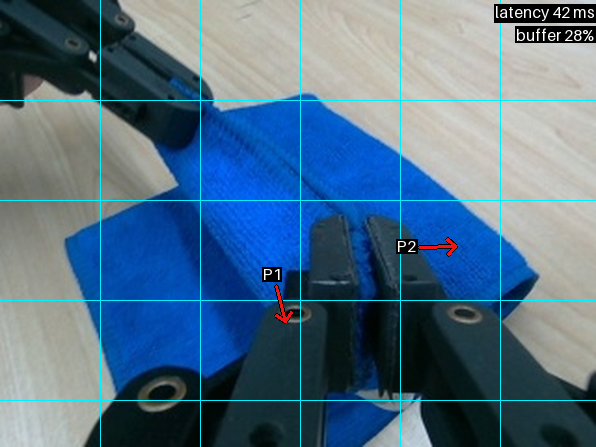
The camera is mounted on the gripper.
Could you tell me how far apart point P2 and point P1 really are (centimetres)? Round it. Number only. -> 9
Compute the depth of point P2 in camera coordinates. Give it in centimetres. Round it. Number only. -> 14
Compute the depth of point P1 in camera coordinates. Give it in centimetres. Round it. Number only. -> 7
